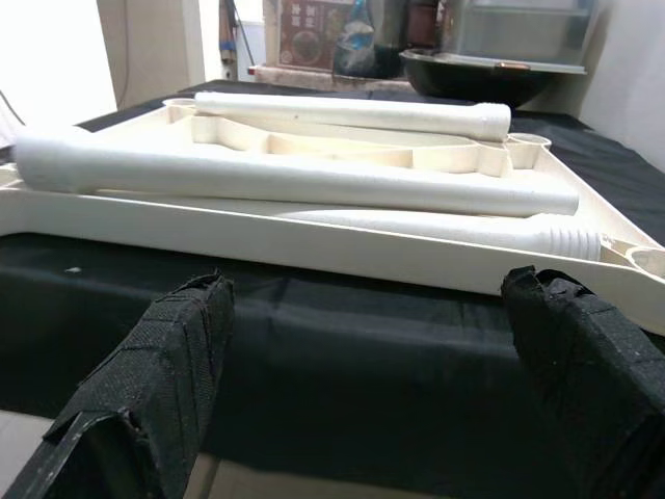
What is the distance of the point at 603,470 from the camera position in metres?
0.068

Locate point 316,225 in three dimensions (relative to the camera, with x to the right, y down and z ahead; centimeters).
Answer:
(-1.0, -1.3, 25.4)

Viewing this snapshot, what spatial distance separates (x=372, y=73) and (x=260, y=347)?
3.768ft

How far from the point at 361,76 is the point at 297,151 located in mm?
867

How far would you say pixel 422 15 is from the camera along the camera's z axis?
1.174m

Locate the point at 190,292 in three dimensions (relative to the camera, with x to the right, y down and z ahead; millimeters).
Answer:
(-30, 10, 89)

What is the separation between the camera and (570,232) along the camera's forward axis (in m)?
0.256

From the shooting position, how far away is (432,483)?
242 mm

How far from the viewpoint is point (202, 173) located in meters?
0.272

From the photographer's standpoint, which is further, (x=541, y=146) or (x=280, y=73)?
(x=280, y=73)

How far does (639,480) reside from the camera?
0.063 metres

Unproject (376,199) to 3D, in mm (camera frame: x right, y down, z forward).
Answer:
(29, -31, 275)

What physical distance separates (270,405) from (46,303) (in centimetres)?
15.1

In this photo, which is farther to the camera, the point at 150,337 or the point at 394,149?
the point at 394,149

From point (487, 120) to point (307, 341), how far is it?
1.252 ft

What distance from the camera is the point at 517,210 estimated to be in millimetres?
277

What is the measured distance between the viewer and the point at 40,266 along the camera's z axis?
0.268 metres

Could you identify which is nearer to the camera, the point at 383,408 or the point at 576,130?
the point at 383,408

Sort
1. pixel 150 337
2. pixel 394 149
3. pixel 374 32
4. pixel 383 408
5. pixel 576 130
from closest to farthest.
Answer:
pixel 150 337
pixel 383 408
pixel 394 149
pixel 576 130
pixel 374 32

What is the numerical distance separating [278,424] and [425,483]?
9.2 cm

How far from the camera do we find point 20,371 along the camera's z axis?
271 mm

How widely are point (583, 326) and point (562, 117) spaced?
898mm

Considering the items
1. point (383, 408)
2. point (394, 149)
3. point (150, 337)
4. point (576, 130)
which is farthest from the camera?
point (576, 130)
